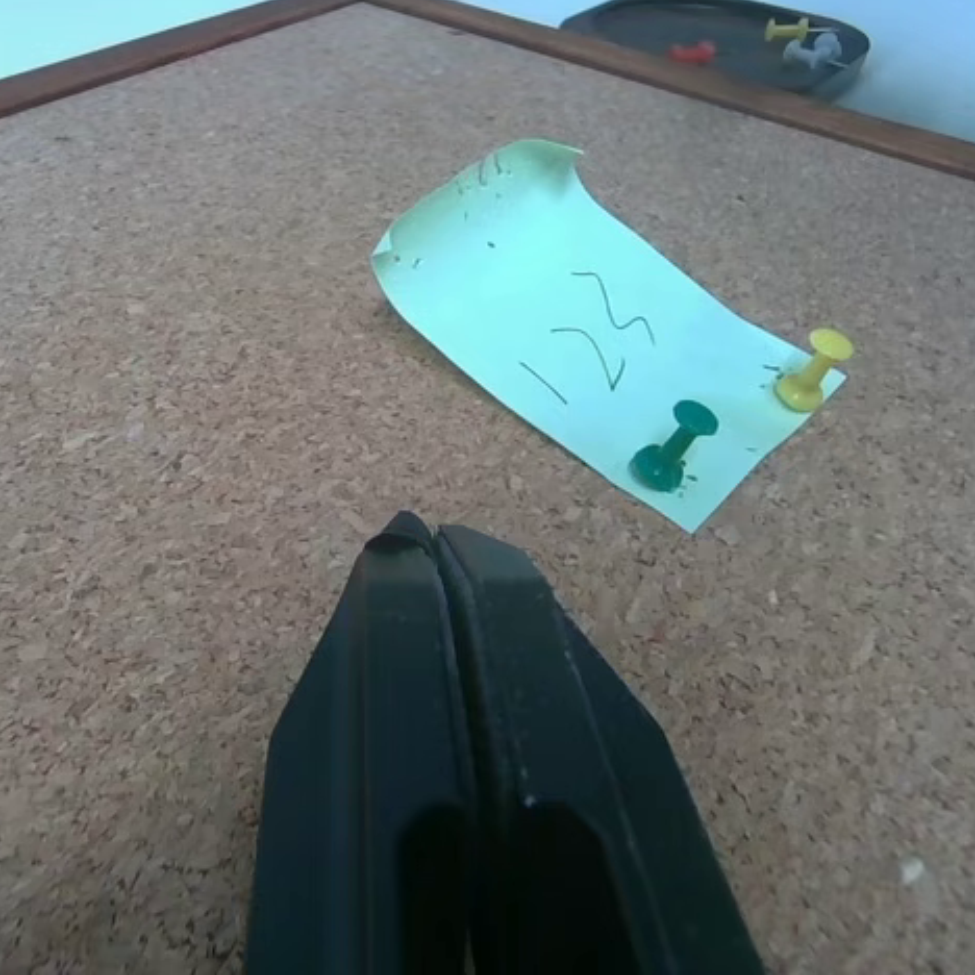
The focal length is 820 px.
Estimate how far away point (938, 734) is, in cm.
9.7
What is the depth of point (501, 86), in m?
0.23
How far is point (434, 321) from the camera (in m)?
0.14
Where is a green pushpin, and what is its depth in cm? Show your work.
Position in the image: (659, 465)
Edge pixels: (646, 483), (706, 409)
Apparent size = sqrt((706 - 646)^2 + (483 - 409)^2) = 95 px
Real size ≈ 1.4 cm
Distance from the camera = focal length * real size / apparent size = 820 * 1.4 / 95 = 12.1 cm
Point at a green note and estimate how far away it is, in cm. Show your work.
Position in the image: (542, 296)
Edge pixels: (441, 190), (753, 468)
Apparent size = sqrt((753 - 441)^2 + (468 - 190)^2) = 418 px
Real size ≈ 7.1 cm
Distance from the camera = focal length * real size / apparent size = 820 * 7.1 / 418 = 13.9 cm
